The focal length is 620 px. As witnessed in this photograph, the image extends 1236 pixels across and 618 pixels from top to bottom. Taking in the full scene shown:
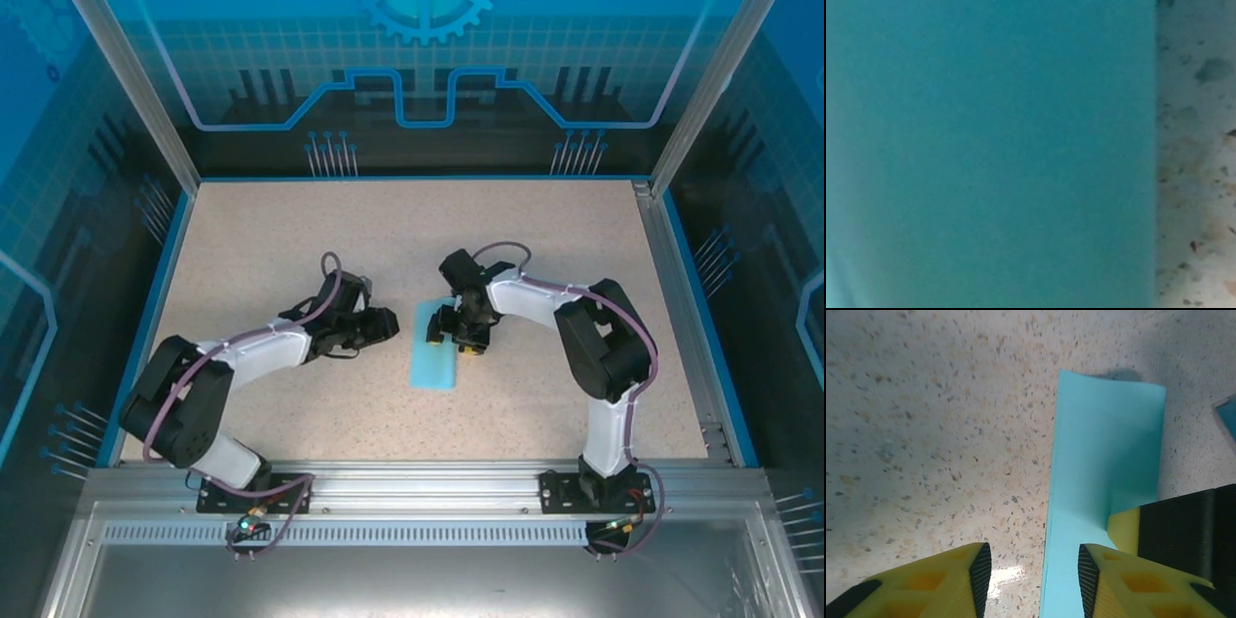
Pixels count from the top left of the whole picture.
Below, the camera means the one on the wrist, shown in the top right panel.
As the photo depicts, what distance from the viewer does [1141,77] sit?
0.07m

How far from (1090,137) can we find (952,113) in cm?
1.8

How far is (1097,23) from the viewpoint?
0.07 m

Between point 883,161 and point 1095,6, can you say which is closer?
point 1095,6

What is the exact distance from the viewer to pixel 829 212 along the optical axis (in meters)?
0.10

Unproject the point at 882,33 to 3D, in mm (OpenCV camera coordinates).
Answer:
(-19, -15, 80)

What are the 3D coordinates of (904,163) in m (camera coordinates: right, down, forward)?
(-0.018, 0.001, 0.088)

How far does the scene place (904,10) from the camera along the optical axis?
0.08m

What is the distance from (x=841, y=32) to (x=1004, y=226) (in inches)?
1.33

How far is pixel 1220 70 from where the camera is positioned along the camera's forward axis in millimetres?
67

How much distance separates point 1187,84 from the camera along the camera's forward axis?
0.227ft

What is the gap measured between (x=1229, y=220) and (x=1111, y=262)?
1.8 cm

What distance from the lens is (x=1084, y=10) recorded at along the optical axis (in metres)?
0.07

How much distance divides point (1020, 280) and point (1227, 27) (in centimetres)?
4.7

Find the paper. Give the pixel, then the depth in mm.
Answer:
(939,83), 80 mm

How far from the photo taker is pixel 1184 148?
0.240 feet
